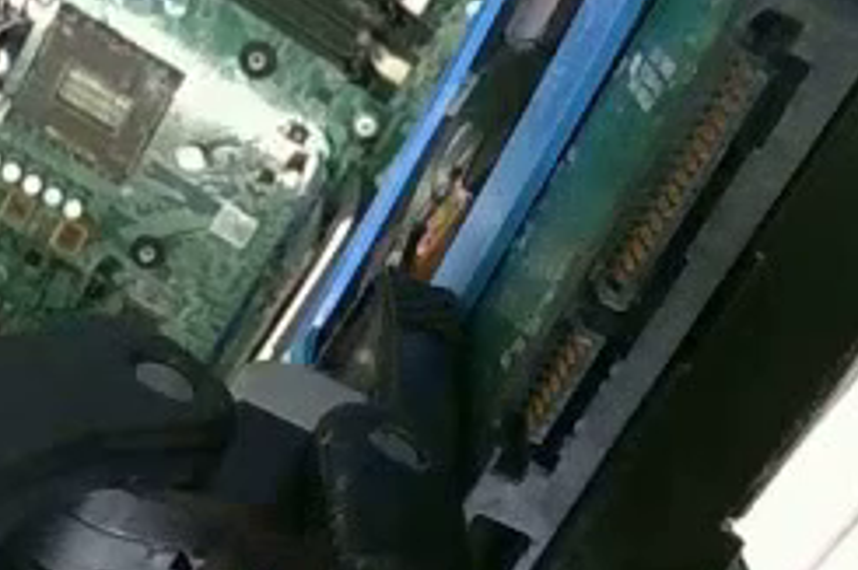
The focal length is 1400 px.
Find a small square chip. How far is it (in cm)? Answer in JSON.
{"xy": [99, 92], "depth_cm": 43.4}
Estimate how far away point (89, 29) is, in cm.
42.3
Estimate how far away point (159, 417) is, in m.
0.108
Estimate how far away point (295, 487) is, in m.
0.120
